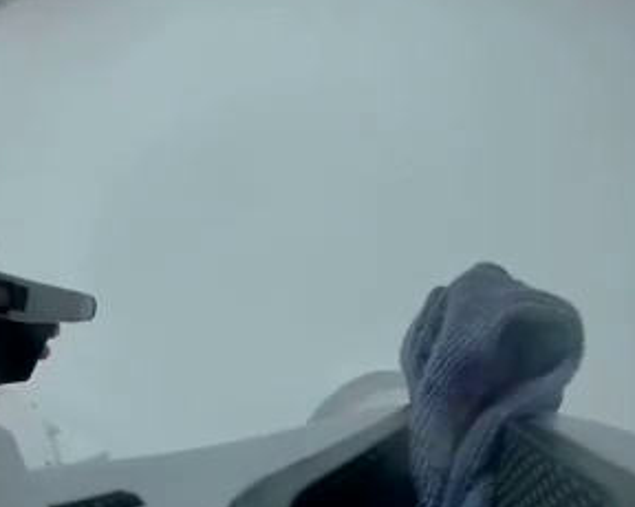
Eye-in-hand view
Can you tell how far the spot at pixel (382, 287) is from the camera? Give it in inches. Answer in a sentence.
Along the camera's viewing axis, the spot at pixel (382, 287) is 26 in out.
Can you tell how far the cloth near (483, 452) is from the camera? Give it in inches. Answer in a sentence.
Along the camera's viewing axis, the cloth near (483, 452) is 3 in out.
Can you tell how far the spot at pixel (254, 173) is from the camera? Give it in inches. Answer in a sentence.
Along the camera's viewing axis, the spot at pixel (254, 173) is 32 in out.
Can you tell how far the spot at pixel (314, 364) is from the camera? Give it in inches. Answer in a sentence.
Along the camera's viewing axis, the spot at pixel (314, 364) is 27 in out.
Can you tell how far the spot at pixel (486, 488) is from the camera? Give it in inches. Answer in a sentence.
Along the camera's viewing axis, the spot at pixel (486, 488) is 3 in out.
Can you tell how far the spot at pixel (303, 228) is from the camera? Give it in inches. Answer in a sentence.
Along the camera's viewing axis, the spot at pixel (303, 228) is 29 in out.
